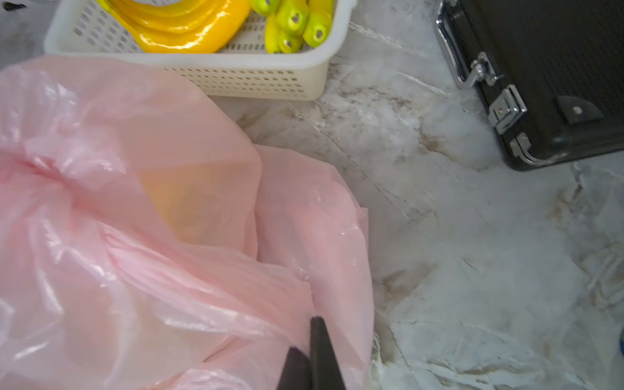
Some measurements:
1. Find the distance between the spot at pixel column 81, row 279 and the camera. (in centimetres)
9.2 cm
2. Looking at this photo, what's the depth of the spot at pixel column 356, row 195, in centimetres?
27.3 cm
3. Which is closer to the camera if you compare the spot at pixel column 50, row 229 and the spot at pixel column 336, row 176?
the spot at pixel column 50, row 229
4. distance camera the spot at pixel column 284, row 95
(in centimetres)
30.1 cm
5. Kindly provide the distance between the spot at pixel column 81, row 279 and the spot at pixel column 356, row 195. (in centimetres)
22.8 cm
